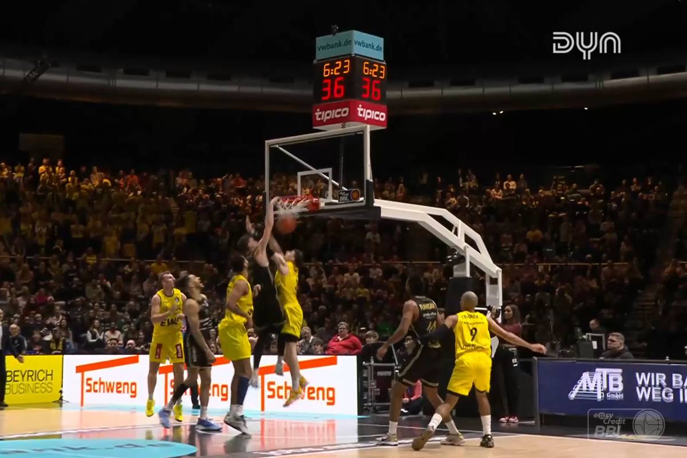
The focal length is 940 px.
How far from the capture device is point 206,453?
36.2 ft

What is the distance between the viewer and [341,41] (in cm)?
1547

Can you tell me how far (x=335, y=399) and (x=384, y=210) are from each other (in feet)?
13.8

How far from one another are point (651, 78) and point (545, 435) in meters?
13.5

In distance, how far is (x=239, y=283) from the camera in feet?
40.7

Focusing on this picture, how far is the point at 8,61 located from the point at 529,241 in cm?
1454

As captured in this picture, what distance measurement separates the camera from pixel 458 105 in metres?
26.2

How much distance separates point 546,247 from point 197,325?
45.0 feet

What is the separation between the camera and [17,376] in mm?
19969

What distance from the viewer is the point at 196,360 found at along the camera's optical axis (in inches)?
543

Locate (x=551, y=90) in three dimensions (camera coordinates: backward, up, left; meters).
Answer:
(-25.41, 3.77, -5.63)

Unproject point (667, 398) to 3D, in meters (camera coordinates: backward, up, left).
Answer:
(-13.43, -2.44, -4.64)

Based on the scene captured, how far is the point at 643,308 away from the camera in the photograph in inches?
894

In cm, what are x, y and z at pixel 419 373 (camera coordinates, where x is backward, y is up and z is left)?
(-1191, -184, -96)

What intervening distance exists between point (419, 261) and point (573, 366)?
1169 centimetres

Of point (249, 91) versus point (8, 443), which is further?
point (249, 91)

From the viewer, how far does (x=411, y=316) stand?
11.8 m

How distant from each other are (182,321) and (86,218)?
12.4 metres

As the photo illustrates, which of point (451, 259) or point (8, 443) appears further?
point (451, 259)

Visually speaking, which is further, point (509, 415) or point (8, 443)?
point (509, 415)

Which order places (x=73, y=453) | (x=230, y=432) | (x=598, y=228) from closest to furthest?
1. (x=73, y=453)
2. (x=230, y=432)
3. (x=598, y=228)

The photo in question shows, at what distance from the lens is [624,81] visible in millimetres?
24531

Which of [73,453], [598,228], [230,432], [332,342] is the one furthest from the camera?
[598,228]
